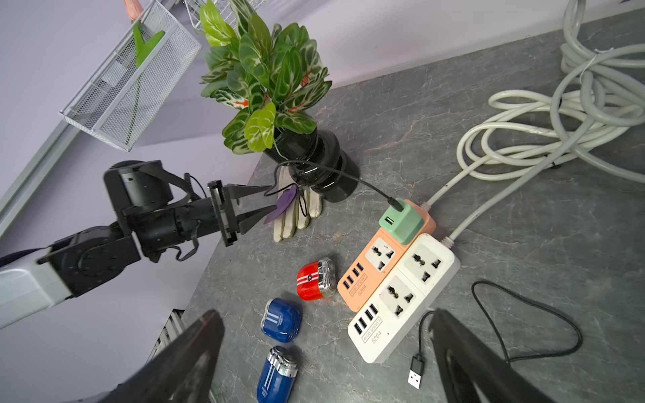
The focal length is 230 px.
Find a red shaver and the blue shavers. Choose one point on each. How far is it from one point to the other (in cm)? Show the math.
Red shaver: pixel (308, 282), depth: about 36.1 cm
Blue shavers: pixel (281, 319), depth: about 36.5 cm
Offset in the image plane: about 7.3 cm
Depth offset = 36.5 - 36.1 = 0.4 cm
Distance = sqrt(offset in the image plane^2 + depth offset^2) = sqrt(7.3^2 + 0.4^2) = 7.3 cm
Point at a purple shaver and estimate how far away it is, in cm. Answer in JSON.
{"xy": [286, 206], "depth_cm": 51.6}
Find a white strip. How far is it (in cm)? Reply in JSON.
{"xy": [401, 296], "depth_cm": 27.4}
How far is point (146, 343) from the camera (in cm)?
62.6
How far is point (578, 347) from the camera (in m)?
0.197
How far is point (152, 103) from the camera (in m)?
0.496
